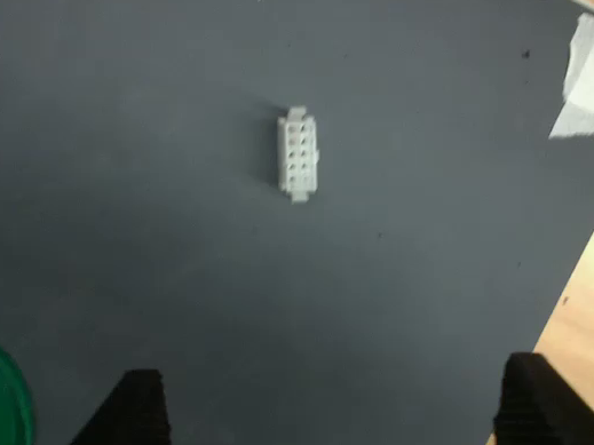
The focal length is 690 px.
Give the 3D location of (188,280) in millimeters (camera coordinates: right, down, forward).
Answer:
(-40, 21, 254)

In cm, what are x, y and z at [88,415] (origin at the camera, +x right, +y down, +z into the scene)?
(-7.7, 7.2, 26.0)

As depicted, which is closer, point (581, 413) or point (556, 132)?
point (581, 413)

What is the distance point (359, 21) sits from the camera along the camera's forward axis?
0.244 m

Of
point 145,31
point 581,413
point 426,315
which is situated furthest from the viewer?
point 426,315

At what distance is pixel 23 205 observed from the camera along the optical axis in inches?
9.58

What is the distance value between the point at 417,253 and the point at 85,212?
0.122m

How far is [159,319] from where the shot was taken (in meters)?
0.256

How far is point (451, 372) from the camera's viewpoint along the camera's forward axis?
0.890ft

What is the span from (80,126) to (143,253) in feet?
0.162

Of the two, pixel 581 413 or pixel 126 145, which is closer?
pixel 581 413

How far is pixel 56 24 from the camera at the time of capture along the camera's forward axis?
23.4 cm

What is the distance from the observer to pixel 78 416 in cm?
25.9

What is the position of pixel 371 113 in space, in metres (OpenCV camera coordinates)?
(0.027, -0.039, 0.250)

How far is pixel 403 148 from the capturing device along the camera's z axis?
254mm

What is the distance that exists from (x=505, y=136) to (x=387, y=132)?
44 millimetres

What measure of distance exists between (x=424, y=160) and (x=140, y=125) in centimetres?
10.3

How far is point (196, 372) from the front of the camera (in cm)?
26.1

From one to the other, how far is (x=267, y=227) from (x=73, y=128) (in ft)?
0.247

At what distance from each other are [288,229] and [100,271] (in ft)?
0.228

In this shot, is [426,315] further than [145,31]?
Yes

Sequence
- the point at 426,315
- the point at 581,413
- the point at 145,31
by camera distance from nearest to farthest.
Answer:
the point at 581,413
the point at 145,31
the point at 426,315

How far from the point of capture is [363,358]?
26.7 cm
